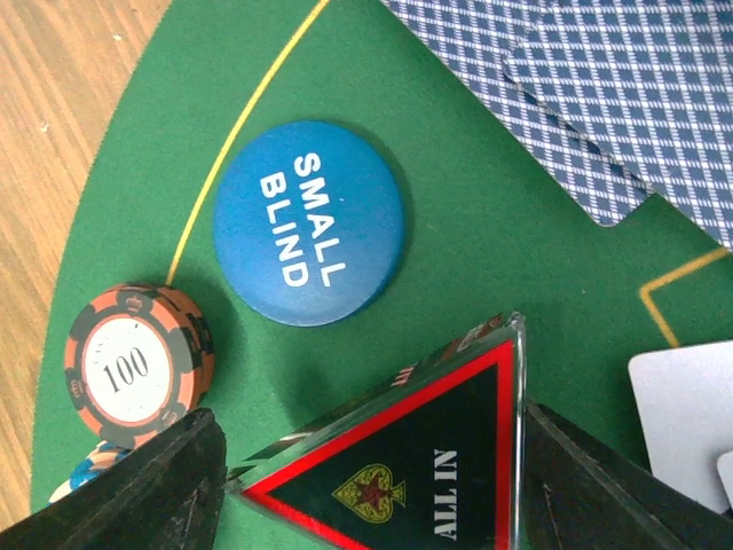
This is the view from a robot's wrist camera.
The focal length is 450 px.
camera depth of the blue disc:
10.4 cm
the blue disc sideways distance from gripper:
1.4 cm left
